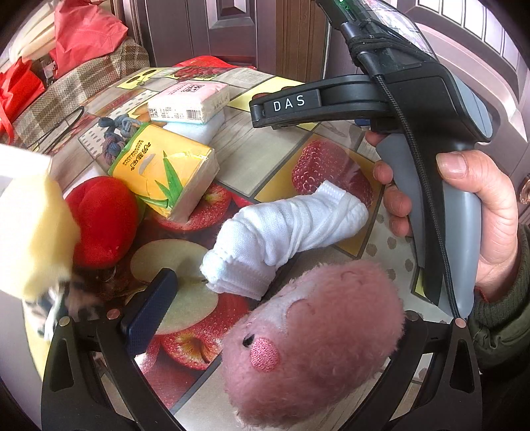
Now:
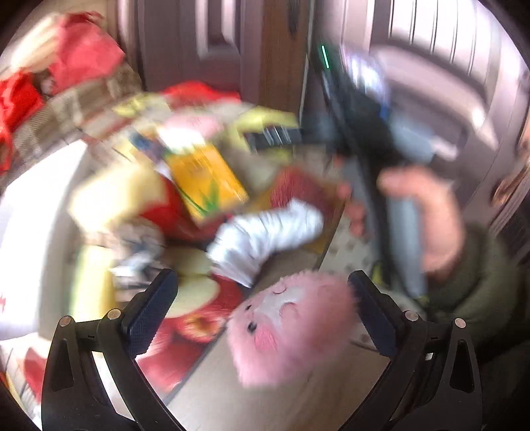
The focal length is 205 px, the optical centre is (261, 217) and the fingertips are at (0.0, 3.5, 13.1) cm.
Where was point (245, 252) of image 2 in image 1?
[255, 257]
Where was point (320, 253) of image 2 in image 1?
[356, 254]
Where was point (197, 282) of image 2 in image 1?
[191, 292]
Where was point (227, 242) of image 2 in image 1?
[229, 244]
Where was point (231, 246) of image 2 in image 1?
[235, 250]
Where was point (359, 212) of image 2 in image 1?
[402, 204]
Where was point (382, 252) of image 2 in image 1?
[427, 256]
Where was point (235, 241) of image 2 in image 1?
[240, 243]
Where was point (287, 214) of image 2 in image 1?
[319, 203]
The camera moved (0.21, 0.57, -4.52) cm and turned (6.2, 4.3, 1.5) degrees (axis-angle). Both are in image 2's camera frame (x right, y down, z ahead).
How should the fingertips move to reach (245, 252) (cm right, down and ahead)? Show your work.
In image 1: (255, 257)
Lens distortion: small
Without the rotation = (255, 257) rotated by (-6.2, -4.3, -1.5) degrees = (241, 281)
Disparity in y = 281 - 252 = 29 px
Pixels from centre = 281 - 217 = 64 px
Depth = (focal length * move down - pixels from centre * move ahead) / disparity = (205 * 0.57 - 64 * (-4.52)) / 29 = (116.85 - (-289.28)) / 29 = 406.13 / 29 = 14.0 cm
Right of the camera = (x - centre x) * depth / focal length = (245 - 261) * 14.0 / 205 = -1.1 cm
Down from the camera = (y - centre y) * depth / focal length = (252 - 217) * 14.0 / 205 = 2.4 cm
From the fingertips = (right, down, depth) - fingertips = (-1.1, 2.4, 14.0) - (0.0, 3.5, 13.1) = (-1.1, -1.1, 0.9) cm
Between the fingers? maybe
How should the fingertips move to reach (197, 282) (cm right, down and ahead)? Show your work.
In image 1: (191, 292)
Lens distortion: small
Without the rotation = (191, 292) rotated by (-6.2, -4.3, -1.5) degrees = (172, 323)
Disparity in y = 323 - 282 = 41 px
Pixels from centre = 323 - 217 = 106 px
Depth = (focal length * move down - pixels from centre * move ahead) / disparity = (205 * 0.57 - 106 * (-4.52)) / 41 = (116.85 - (-479.12)) / 41 = 595.97 / 41 = 14.5 cm
Right of the camera: about -4.9 cm
Down from the camera: about 5.0 cm
From the fingertips = (right, down, depth) - fingertips = (-4.9, 5.0, 14.5) - (0.0, 3.5, 13.1) = (-4.9, 1.5, 1.4) cm
Between the fingers? no
